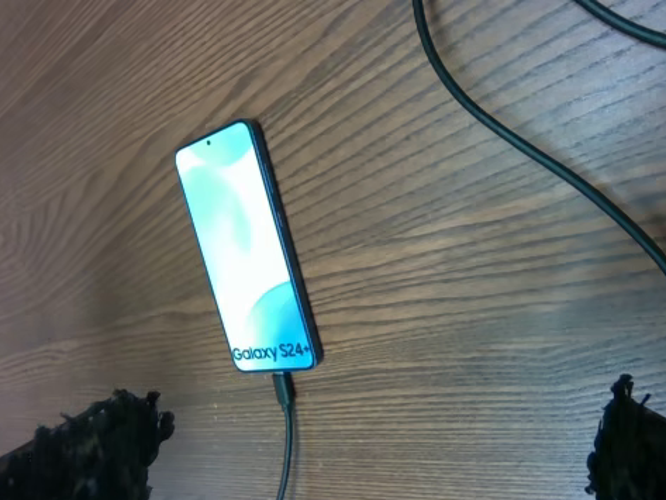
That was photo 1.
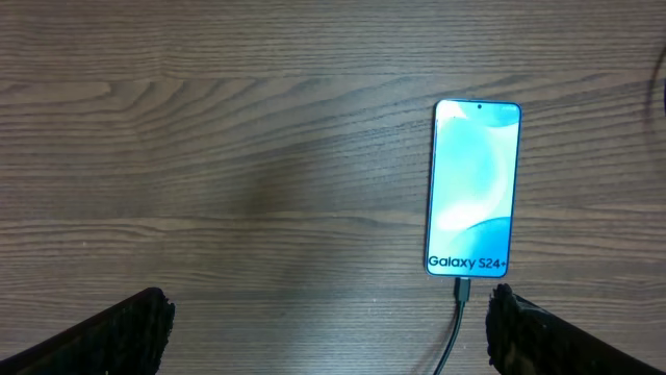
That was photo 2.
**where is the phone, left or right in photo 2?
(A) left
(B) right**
B

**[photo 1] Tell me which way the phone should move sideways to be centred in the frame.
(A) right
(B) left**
A

